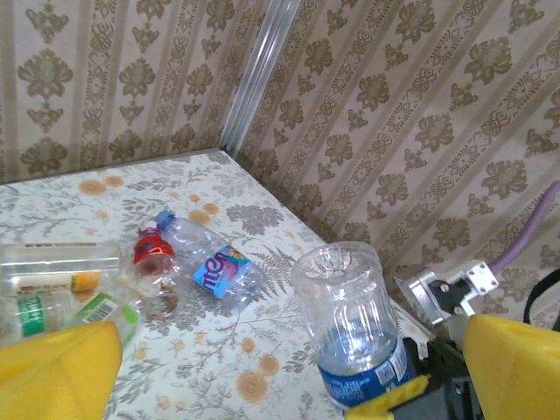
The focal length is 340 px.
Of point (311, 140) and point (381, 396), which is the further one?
point (311, 140)

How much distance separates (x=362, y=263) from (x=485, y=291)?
3.46 inches

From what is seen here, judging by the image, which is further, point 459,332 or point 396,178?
point 396,178

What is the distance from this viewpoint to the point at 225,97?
782mm

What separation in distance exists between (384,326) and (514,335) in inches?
6.30

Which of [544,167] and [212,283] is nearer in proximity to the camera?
[212,283]

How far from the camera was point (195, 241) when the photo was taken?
1.693 feet

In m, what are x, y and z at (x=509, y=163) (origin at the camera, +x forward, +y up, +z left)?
(0.564, 0.079, -0.379)

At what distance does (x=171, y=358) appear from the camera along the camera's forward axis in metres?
0.410

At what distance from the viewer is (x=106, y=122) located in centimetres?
58.8

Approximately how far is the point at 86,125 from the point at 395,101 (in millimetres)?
549

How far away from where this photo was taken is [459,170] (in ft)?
1.997

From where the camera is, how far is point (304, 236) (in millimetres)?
712

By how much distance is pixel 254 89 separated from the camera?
79.7 centimetres

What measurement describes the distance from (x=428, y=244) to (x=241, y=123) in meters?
0.512

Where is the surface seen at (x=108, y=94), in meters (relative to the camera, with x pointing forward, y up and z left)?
(0.555, 0.191, 0.287)

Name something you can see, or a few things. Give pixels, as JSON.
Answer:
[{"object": "blue-labelled clear bottle", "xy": [348, 315]}]

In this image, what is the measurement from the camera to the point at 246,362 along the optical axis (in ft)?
1.463
